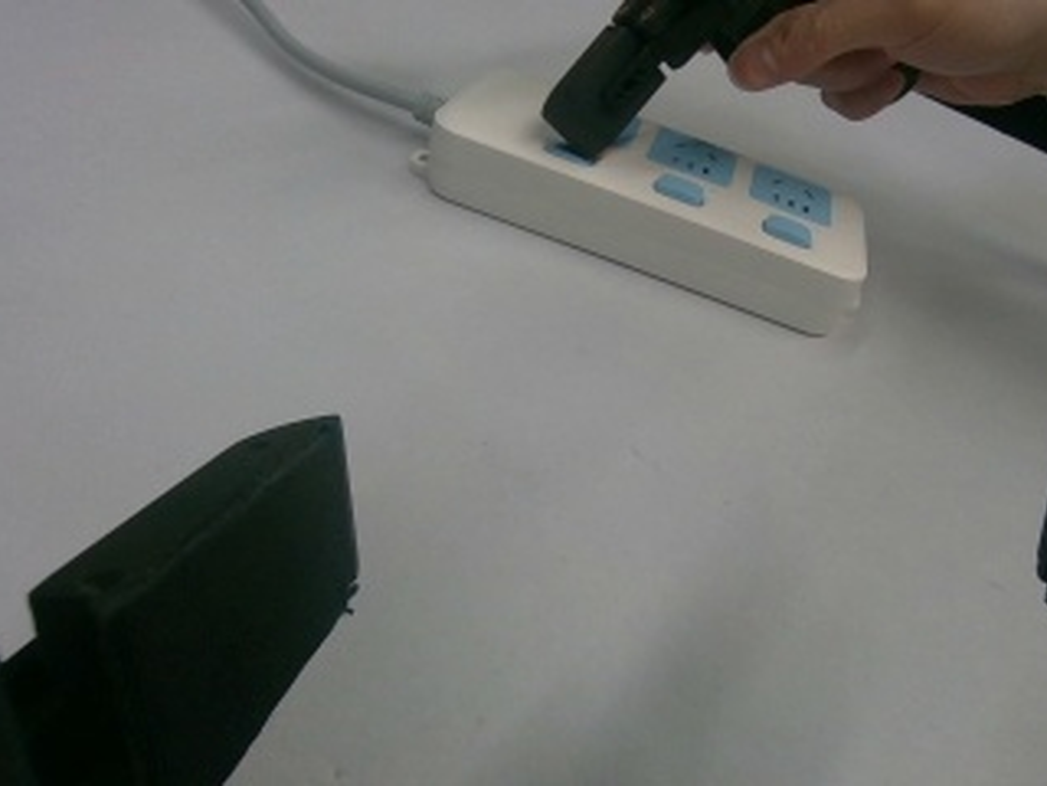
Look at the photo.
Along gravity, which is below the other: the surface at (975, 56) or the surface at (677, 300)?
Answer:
The surface at (677, 300).
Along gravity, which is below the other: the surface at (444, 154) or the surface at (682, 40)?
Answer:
The surface at (444, 154).
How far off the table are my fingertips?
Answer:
Around 69 millimetres.
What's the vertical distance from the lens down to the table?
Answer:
Around 146 millimetres.
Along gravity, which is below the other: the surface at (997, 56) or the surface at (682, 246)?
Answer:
The surface at (682, 246).
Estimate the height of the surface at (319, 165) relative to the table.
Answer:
Around 0 millimetres.
